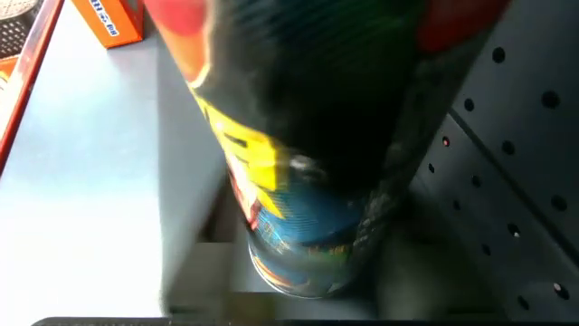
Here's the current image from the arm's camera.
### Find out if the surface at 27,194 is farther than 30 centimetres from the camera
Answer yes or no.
No

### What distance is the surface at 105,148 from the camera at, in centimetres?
23.0 centimetres

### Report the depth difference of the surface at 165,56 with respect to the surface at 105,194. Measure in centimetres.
8.5 centimetres

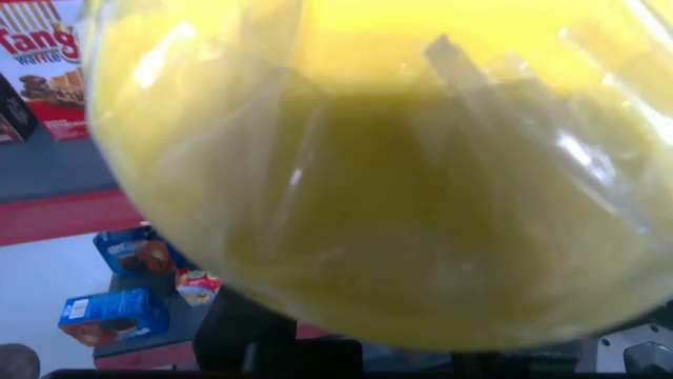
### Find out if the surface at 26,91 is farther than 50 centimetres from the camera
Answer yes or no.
No

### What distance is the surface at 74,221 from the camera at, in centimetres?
31.6 centimetres

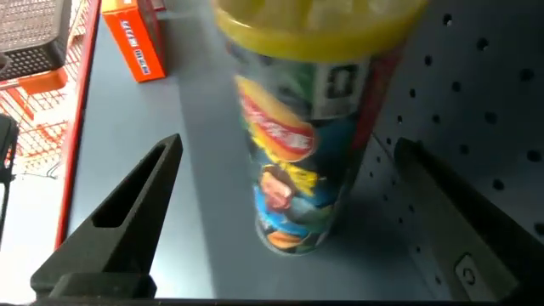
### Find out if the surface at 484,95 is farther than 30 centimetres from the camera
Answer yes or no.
No

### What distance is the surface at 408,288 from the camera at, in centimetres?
22.2 centimetres

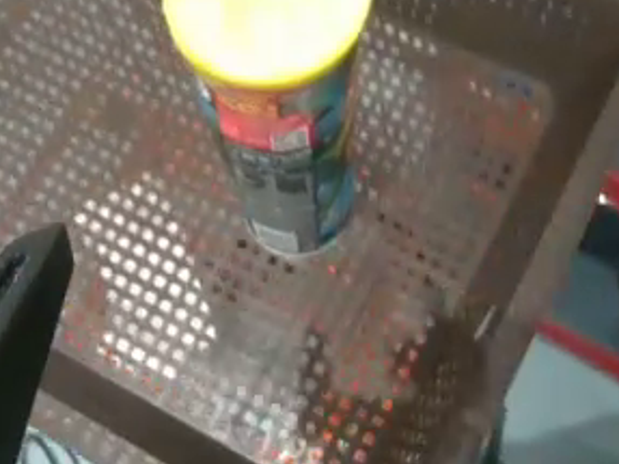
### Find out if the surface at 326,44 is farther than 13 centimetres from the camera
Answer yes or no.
Yes

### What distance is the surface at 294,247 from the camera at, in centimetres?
40.6 centimetres

